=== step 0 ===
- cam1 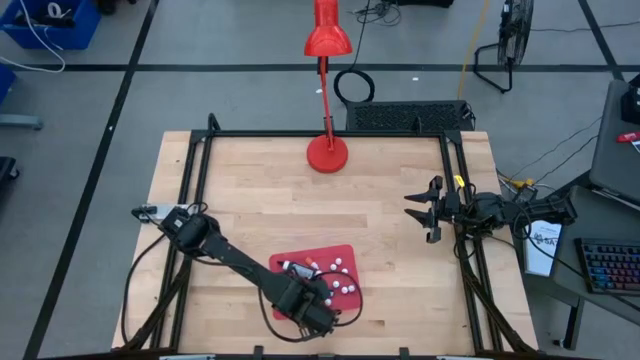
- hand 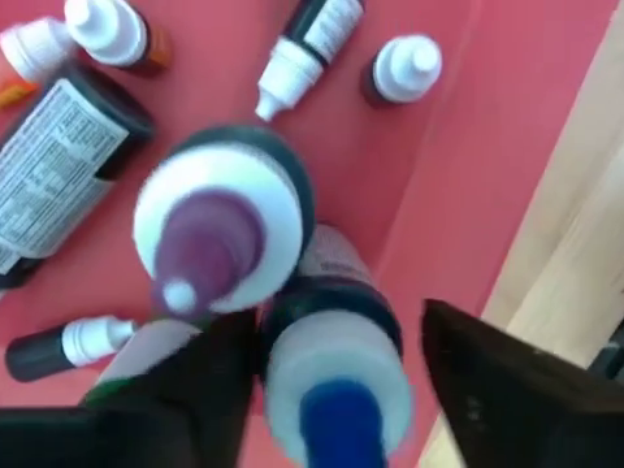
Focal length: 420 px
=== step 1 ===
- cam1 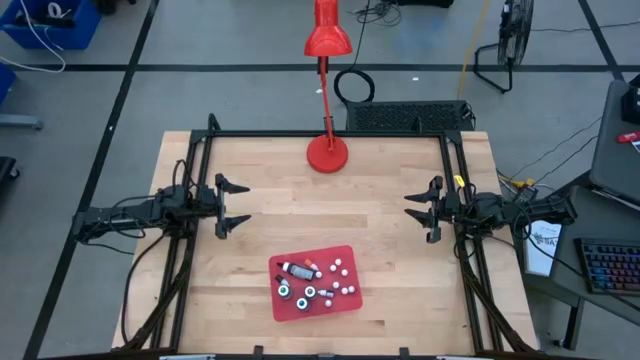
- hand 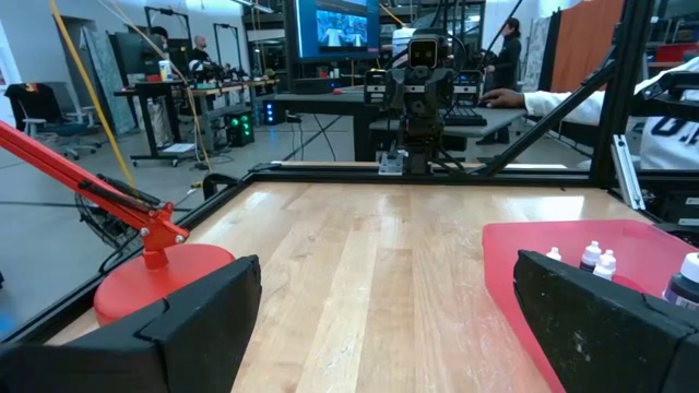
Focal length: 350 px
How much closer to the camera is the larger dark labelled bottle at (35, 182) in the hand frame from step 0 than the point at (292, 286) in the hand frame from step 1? 29.5 cm
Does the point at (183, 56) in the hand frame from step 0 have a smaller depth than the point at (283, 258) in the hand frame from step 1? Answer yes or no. yes
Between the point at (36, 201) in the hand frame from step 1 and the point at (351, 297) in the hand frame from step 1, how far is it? 423.6 cm
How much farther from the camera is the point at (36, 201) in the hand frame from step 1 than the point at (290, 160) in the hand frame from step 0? 327.5 cm
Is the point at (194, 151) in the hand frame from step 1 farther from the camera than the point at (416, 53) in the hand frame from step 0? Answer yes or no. yes
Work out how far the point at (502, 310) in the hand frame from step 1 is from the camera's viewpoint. 37.4 cm
